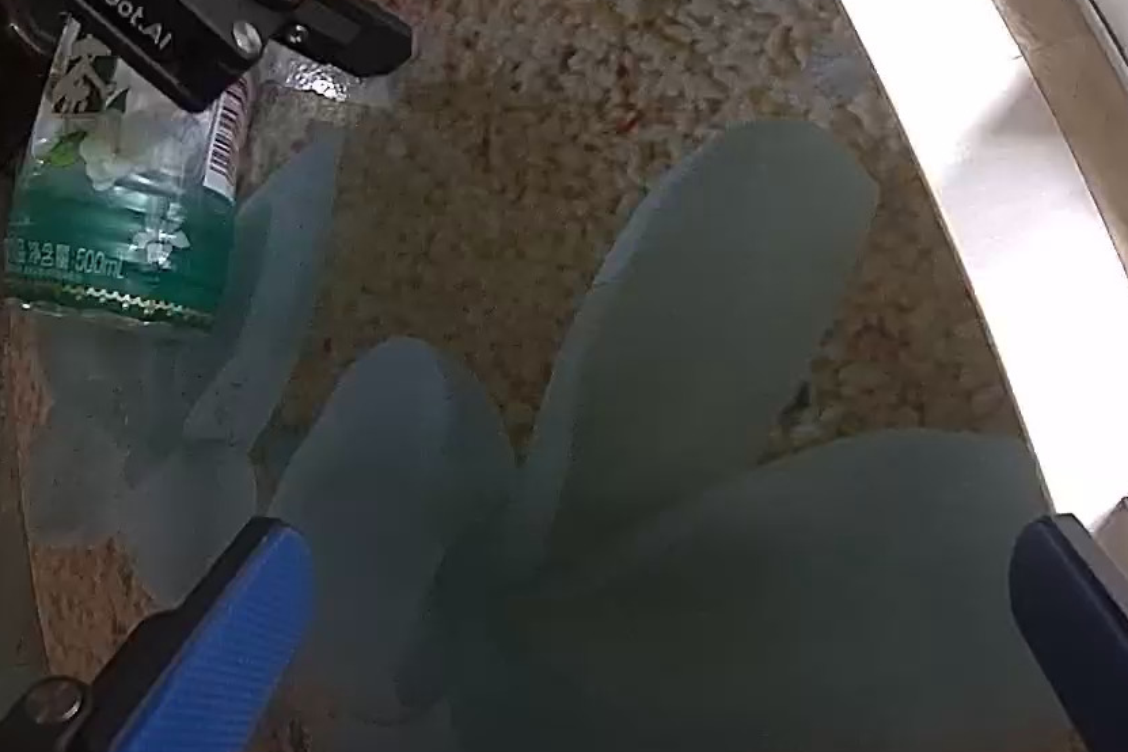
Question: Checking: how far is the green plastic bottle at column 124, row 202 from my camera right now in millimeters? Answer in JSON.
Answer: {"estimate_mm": 162}

